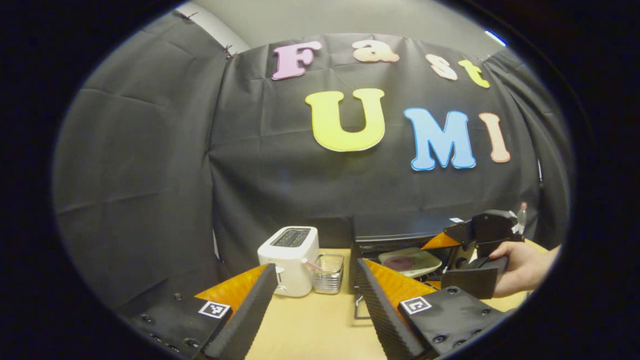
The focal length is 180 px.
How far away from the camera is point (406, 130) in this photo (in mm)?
679

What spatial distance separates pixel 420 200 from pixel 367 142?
0.358 meters

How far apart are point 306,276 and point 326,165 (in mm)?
489

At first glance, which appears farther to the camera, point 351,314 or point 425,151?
point 425,151

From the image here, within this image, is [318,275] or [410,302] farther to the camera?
[318,275]

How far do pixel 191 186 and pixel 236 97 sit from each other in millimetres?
585

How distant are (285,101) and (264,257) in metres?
0.753

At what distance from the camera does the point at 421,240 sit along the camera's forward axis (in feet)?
1.101

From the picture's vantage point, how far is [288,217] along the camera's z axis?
0.751 m

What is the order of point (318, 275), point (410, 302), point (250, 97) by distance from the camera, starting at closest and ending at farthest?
point (410, 302) → point (318, 275) → point (250, 97)

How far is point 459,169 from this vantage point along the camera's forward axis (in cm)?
62.9

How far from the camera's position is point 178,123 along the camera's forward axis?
1.806 ft

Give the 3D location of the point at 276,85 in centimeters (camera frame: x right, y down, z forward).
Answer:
(-21.5, -56.0, 77.5)

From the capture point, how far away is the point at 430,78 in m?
0.653

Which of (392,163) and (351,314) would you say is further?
(392,163)

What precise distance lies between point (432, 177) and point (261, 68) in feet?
3.680

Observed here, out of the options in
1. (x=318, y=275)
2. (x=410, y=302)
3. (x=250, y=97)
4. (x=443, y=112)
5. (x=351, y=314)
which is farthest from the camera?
(x=250, y=97)

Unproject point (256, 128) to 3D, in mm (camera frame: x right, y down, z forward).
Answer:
(-297, -282, 763)

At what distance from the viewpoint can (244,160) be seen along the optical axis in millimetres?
763

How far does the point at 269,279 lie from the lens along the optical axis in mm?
112

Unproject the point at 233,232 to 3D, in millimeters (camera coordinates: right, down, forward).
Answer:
(-422, 291, 752)

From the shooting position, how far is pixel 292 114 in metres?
0.746

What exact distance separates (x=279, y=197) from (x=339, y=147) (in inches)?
14.04
